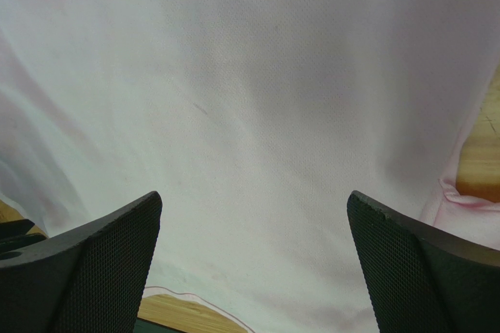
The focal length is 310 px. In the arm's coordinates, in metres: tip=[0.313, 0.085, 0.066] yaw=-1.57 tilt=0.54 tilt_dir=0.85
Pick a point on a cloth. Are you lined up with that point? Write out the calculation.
Cloth: at (258, 99)
Spot straight below the gripper: (292, 146)
Offset right in the image ≈ -0.022 m
Offset up in the image ≈ 0.027 m
Image right, in the arm's axes = (cos(yaw), sin(yaw)) = (cos(-1.57), sin(-1.57)) = (0.001, -1.000)
Image up, in the arm's axes = (-sin(yaw), cos(yaw)) = (1.000, 0.001)
Move = offset right × image right + offset up × image up = -0.022 × (0.001, -1.000) + 0.027 × (1.000, 0.001) = (0.027, 0.022) m
Goal = tip + move = (0.313, 0.085) + (0.027, 0.022) = (0.340, 0.107) m
Distance to move = √(0.027² + 0.022²) = 0.035 m
Lined up (within 0.02 m)? 0.035 ≥ 0.02, so no
